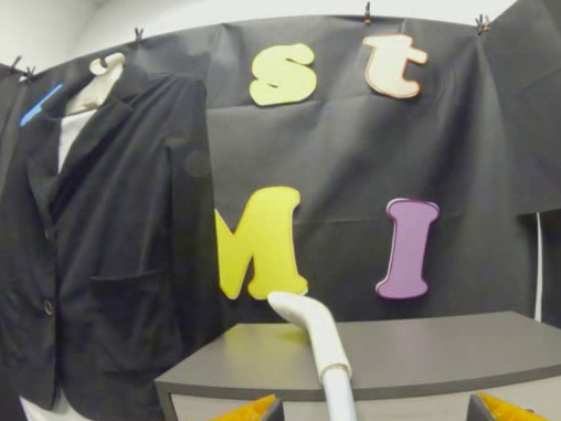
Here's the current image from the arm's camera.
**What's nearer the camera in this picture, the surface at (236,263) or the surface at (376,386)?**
The surface at (376,386)

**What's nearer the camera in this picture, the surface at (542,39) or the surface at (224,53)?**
The surface at (542,39)

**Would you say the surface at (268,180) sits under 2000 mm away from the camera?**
Yep

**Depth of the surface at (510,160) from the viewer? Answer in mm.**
858 mm

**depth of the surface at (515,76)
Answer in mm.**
810 mm

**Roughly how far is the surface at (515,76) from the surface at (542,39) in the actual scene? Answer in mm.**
177 mm

